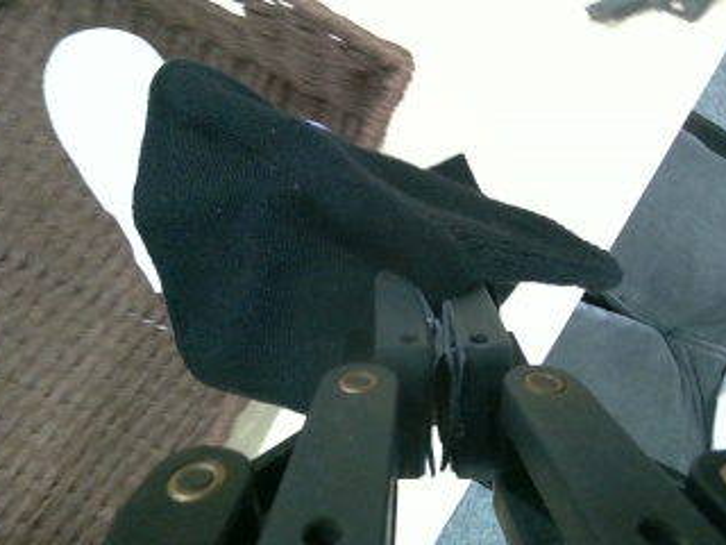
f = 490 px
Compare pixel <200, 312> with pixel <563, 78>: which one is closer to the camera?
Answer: That would be pixel <200, 312>.
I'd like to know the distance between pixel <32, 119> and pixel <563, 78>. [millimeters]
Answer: It's about 364 mm.
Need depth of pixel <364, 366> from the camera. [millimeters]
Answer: About 77 mm.
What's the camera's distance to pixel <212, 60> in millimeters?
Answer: Estimated at 325 mm.
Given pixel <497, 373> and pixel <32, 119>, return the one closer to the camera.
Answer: Pixel <497, 373> is in front.
